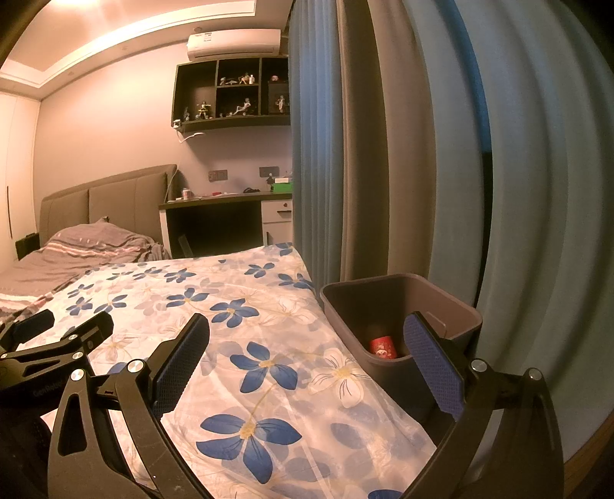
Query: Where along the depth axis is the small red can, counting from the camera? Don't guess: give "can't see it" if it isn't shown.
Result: About 46.8 cm.
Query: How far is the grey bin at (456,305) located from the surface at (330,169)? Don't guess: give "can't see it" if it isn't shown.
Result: About 52.5 cm.
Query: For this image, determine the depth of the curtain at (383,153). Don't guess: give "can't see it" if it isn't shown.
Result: About 51.2 cm.
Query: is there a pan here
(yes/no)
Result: No.
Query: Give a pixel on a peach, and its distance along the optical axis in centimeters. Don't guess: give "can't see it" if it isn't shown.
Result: can't see it
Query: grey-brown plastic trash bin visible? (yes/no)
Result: Yes.
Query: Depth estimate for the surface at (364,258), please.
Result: About 60.0 cm.
